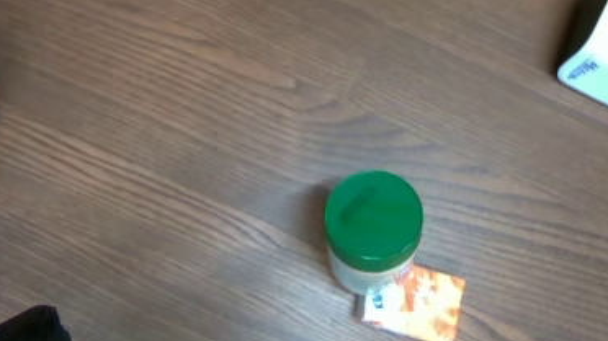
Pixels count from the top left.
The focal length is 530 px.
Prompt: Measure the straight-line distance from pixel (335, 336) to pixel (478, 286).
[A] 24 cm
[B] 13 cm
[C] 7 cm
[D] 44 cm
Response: B

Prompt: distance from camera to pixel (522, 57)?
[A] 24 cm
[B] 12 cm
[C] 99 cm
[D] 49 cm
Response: D

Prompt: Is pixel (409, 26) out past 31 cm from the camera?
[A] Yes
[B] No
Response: A

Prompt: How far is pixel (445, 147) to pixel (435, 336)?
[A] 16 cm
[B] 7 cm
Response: A

